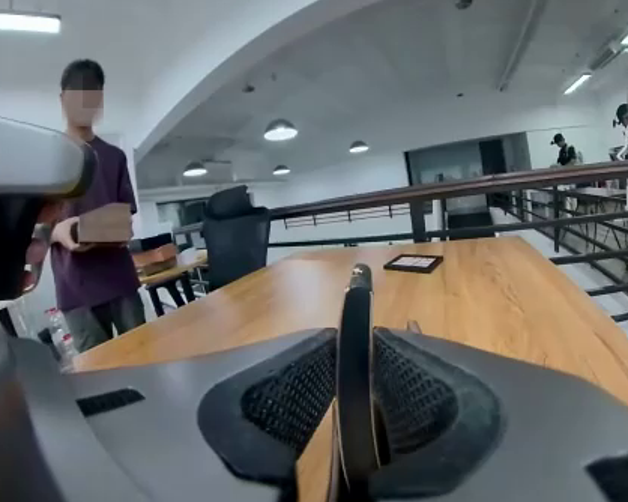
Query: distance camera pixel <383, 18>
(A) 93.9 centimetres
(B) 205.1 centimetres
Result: (B) 205.1 centimetres
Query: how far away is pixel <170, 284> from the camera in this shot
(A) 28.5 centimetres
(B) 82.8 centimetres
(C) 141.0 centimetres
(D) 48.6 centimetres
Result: (C) 141.0 centimetres
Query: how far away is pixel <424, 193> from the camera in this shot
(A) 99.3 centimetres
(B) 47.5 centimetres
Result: (A) 99.3 centimetres
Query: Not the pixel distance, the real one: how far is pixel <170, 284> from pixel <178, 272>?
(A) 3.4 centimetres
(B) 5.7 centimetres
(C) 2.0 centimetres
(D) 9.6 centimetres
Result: (D) 9.6 centimetres
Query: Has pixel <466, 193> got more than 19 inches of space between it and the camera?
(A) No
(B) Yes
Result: (B) Yes
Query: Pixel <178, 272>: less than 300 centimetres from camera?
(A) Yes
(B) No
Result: (A) Yes
